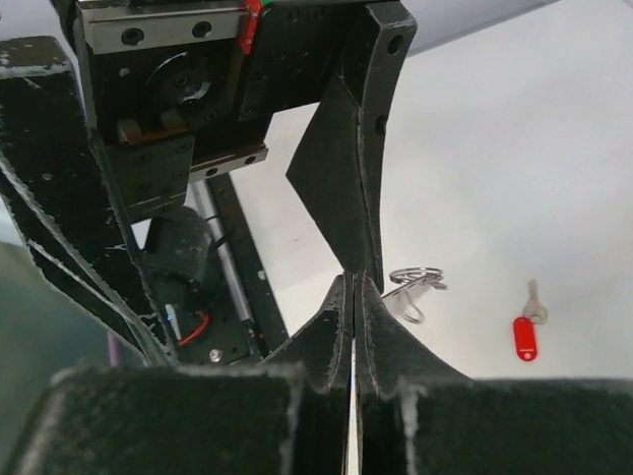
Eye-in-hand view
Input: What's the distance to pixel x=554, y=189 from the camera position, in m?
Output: About 0.540 m
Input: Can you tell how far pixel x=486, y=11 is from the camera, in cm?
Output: About 74.2 cm
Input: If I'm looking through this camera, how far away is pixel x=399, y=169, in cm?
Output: About 59.6 cm
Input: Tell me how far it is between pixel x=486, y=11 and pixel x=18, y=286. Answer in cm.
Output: About 83.8 cm
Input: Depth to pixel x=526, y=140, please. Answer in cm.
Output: About 58.3 cm
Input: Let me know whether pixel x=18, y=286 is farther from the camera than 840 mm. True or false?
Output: False
